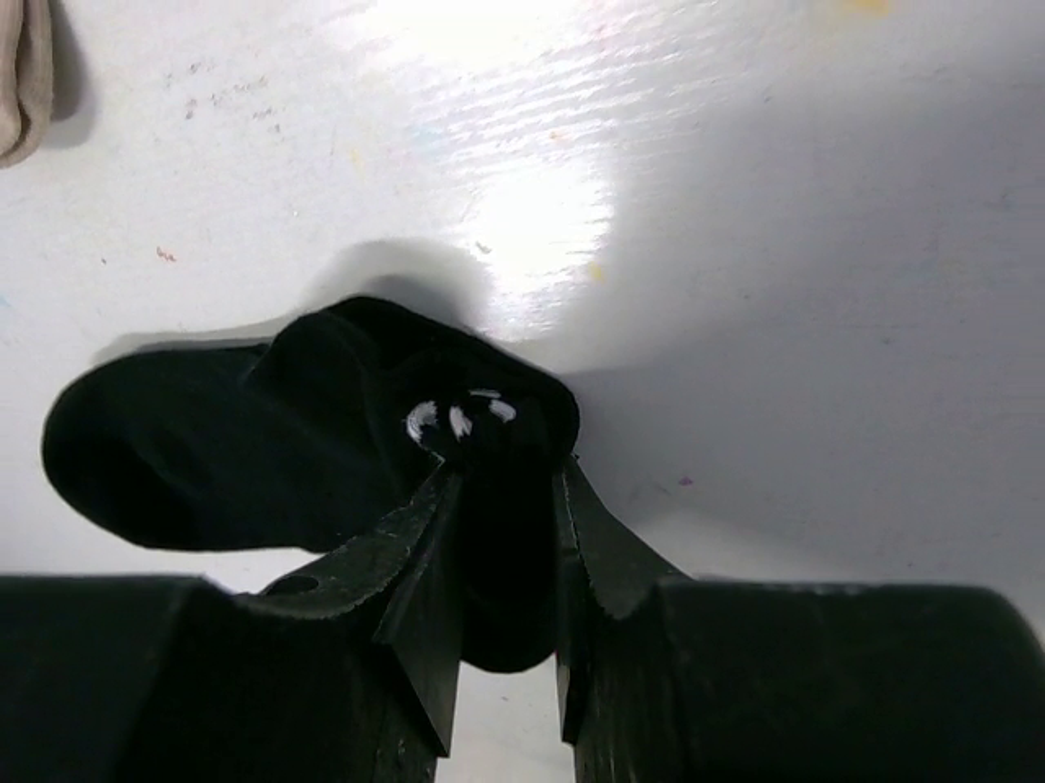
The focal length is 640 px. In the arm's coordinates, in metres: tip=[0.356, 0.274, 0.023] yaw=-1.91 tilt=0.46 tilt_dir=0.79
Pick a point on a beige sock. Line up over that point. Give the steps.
Beige sock: at (26, 126)
Where the gripper would land: (531, 439)
Offset right in the picture: about -0.117 m
Offset up in the picture: about 0.065 m
Picture right, in the arm's axes = (cos(yaw), sin(yaw)) = (cos(-1.91), sin(-1.91)) = (-0.333, -0.943)
Picture up, in the arm's axes = (-sin(yaw), cos(yaw)) = (0.943, -0.333)
Move = offset right * picture right + offset up * picture up = -0.117 * (-0.333, -0.943) + 0.065 * (0.943, -0.333) = (0.100, 0.089) m
Goal = tip + move = (0.356, 0.274) + (0.100, 0.089) = (0.456, 0.363) m
Length of the move = sqrt(0.100^2 + 0.089^2) = 0.134 m
Lined up already (within 0.02 m)? 0.134 >= 0.02, so no
